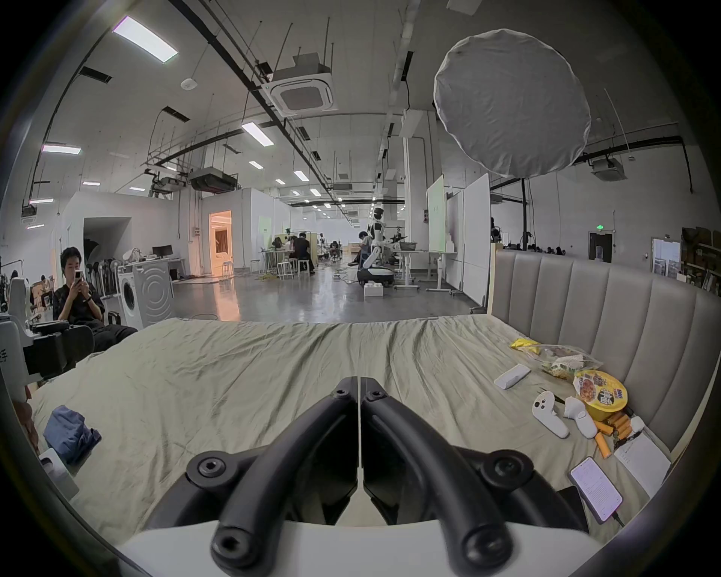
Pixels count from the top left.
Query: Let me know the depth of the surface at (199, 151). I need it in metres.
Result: 4.75
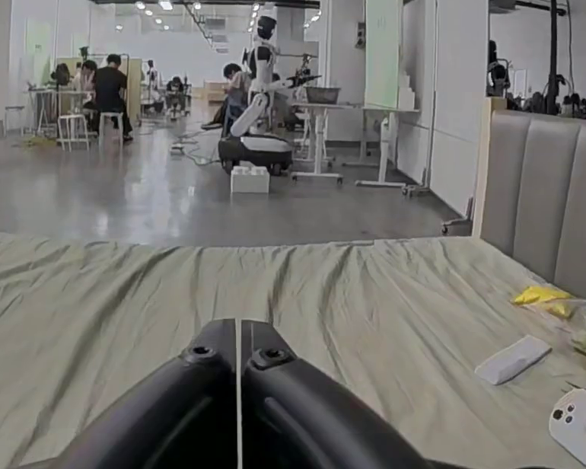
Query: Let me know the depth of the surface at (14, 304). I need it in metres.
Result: 0.66
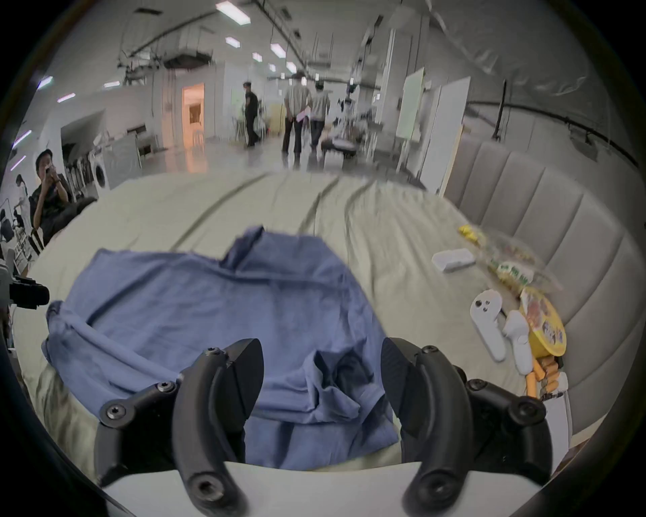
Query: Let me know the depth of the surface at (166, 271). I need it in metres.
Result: 0.28
